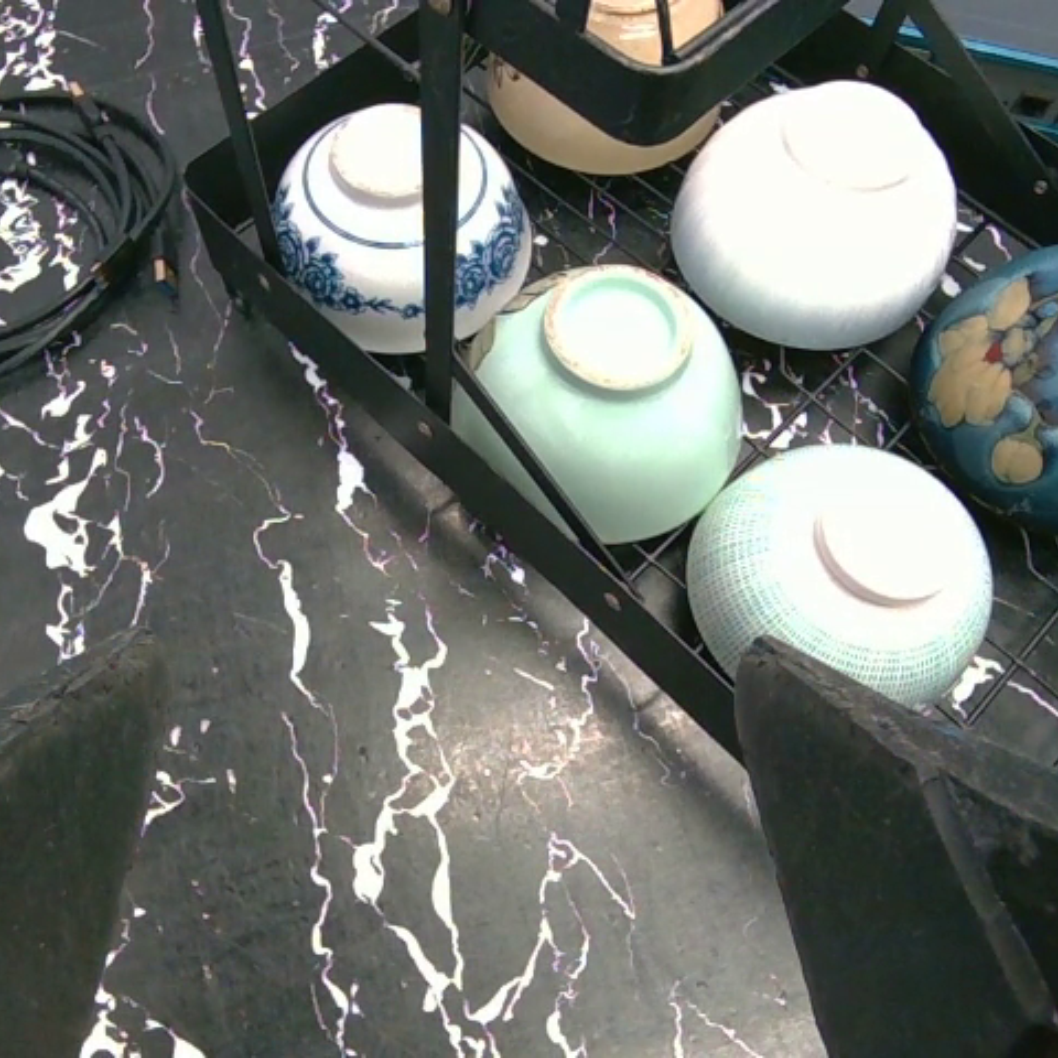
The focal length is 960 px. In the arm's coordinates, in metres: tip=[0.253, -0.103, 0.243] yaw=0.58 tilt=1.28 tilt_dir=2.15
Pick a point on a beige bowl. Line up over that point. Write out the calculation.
Beige bowl: at (549, 131)
Spot straight below the gripper: (447, 826)
Offset right in the image ≈ 0.043 m
Offset up in the image ≈ 0.302 m
Image right, in the arm's axes = (cos(yaw), sin(yaw)) = (cos(0.58), sin(0.58)) = (0.836, 0.548)
Image up, in the arm's axes = (-sin(yaw), cos(yaw)) = (-0.548, 0.836)
Move = offset right · image right + offset up · image up = 0.043 · (0.836, 0.548) + 0.302 · (-0.548, 0.836) = (-0.130, 0.276) m
Target = tip + move = (0.253, -0.103) + (-0.130, 0.276) = (0.123, 0.173) m
Distance to move = √((-0.130)² + 0.276²) = 0.305 m
Lined up before moving (within 0.02 m)? 0.305 ≥ 0.02, so no
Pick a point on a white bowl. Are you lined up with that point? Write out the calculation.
White bowl: at (816, 197)
Spot straight below the gripper: (447, 826)
Offset right in the image ≈ 0.141 m
Offset up in the image ≈ 0.226 m
Image right, in the arm's axes = (cos(yaw), sin(yaw)) = (cos(0.58), sin(0.58)) = (0.836, 0.548)
Image up, in the arm's axes = (-sin(yaw), cos(yaw)) = (-0.548, 0.836)
Move = offset right · image right + offset up · image up = 0.141 · (0.836, 0.548) + 0.226 · (-0.548, 0.836) = (-0.006, 0.266) m
Target = tip + move = (0.253, -0.103) + (-0.006, 0.266) = (0.247, 0.163) m
Distance to move = √((-0.006)² + 0.266²) = 0.266 m
Lined up (within 0.02 m)? 0.266 ≥ 0.02, so no
